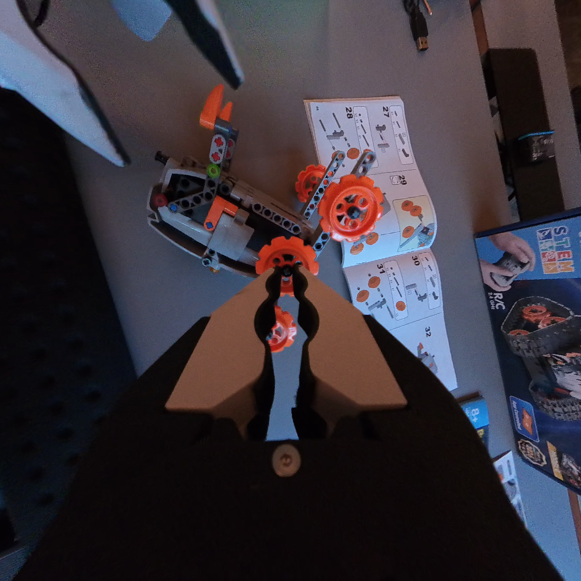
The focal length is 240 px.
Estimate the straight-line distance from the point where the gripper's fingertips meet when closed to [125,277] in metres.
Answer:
0.156

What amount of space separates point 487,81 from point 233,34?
0.354 meters

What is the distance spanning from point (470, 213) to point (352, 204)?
0.908 feet

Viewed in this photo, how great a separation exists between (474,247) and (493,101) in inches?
9.06

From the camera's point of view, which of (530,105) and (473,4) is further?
(530,105)

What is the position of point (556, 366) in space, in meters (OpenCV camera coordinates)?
(0.297, 0.085, 0.272)

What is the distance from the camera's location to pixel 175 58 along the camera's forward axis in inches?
8.95

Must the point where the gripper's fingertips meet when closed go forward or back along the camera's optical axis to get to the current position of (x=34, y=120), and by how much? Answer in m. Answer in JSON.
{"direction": "forward", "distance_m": 0.031}

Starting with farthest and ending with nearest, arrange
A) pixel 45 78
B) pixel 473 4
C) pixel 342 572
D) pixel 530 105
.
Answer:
1. pixel 530 105
2. pixel 473 4
3. pixel 45 78
4. pixel 342 572

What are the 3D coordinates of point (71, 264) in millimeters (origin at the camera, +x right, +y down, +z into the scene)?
(-170, -20, 190)

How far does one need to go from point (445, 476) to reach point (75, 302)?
24.5cm

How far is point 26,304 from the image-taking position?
18.0cm

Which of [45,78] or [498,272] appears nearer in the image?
[45,78]

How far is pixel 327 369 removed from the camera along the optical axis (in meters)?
0.074

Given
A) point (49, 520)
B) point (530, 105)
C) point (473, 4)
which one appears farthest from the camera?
point (530, 105)

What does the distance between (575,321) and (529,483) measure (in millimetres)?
269

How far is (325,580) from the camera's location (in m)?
0.037

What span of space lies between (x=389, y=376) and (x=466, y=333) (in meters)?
0.322

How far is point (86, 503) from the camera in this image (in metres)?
0.048

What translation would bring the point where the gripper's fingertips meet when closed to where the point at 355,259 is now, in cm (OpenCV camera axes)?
(7.4, -2.2, 11.7)

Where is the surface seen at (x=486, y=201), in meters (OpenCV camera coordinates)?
(0.266, -0.122, 0.332)

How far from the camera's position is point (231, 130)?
0.467ft

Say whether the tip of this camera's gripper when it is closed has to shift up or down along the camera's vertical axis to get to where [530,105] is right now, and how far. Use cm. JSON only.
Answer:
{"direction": "up", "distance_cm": 25.7}

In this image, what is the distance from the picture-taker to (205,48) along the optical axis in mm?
117

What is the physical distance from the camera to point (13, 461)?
0.577 feet

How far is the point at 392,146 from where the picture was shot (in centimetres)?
28.9

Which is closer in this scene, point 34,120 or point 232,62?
point 232,62
